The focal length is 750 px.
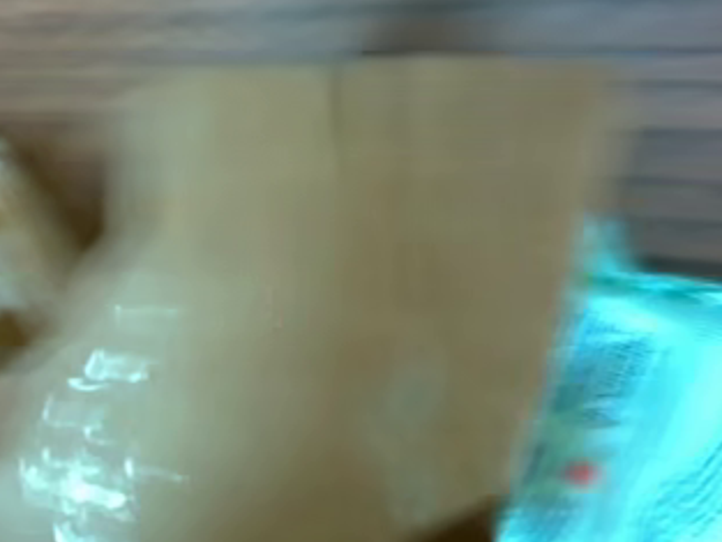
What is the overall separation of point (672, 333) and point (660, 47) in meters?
0.057

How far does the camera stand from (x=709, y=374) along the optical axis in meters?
0.143

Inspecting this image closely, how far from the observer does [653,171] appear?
6.57 inches

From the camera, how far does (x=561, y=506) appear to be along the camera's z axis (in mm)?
157

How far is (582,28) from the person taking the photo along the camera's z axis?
16.0 centimetres

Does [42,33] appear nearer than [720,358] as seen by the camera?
No

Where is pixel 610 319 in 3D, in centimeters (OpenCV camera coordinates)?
(4.3, 0.9, 14.4)

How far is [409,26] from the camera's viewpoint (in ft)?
0.530

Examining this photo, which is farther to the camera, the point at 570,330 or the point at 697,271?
the point at 697,271

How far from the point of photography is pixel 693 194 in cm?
16.8

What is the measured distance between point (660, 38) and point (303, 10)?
0.228 feet

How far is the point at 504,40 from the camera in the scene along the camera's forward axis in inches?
6.36

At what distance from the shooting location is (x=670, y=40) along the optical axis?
0.526 feet

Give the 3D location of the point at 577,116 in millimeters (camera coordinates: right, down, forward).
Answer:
(42, -30, 161)

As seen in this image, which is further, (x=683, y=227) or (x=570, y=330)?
(x=683, y=227)

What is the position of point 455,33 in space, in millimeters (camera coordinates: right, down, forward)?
(18, -48, 162)

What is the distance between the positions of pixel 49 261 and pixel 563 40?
0.400 ft

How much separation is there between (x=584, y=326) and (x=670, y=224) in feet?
0.125

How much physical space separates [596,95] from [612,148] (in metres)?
0.011

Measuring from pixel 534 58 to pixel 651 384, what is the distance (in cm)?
6.7

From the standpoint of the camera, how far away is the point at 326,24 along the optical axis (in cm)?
16.2
